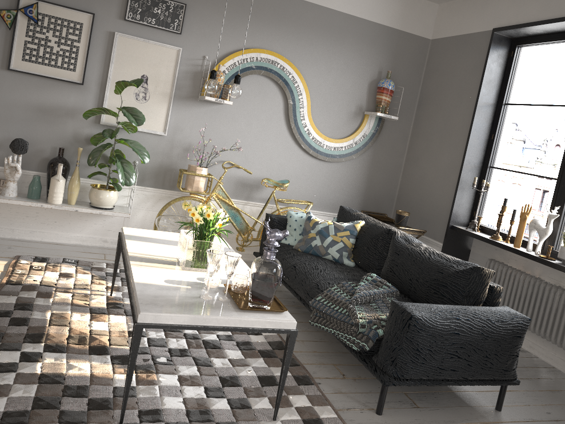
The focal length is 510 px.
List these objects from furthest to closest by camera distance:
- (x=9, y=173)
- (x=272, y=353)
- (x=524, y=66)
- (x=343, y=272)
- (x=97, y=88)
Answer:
(x=524, y=66)
(x=97, y=88)
(x=9, y=173)
(x=343, y=272)
(x=272, y=353)

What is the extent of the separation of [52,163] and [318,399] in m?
2.90

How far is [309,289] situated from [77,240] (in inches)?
89.6

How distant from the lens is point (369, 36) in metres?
5.09

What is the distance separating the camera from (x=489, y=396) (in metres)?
3.19

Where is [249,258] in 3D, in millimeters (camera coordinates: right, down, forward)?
(-329, 468, 5152)

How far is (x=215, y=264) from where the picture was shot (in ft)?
7.79

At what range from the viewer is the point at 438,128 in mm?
5071

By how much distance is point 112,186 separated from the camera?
446 cm

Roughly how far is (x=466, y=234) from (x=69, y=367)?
3.41 metres

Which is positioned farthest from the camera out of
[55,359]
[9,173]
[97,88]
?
[97,88]

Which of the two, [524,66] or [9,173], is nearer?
[9,173]

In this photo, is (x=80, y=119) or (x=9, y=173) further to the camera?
(x=80, y=119)

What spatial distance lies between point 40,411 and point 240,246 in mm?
3049

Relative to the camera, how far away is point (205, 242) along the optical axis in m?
2.75

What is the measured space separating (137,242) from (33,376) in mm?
962

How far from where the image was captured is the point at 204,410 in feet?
7.91

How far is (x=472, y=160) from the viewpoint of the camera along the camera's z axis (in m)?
4.65

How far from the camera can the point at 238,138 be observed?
4851mm

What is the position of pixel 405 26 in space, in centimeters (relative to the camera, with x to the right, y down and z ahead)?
(129, -196, 520)

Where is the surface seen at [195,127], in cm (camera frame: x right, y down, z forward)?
(-81, -79, 468)

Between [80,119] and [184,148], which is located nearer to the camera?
[80,119]

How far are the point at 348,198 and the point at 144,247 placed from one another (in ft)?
9.34
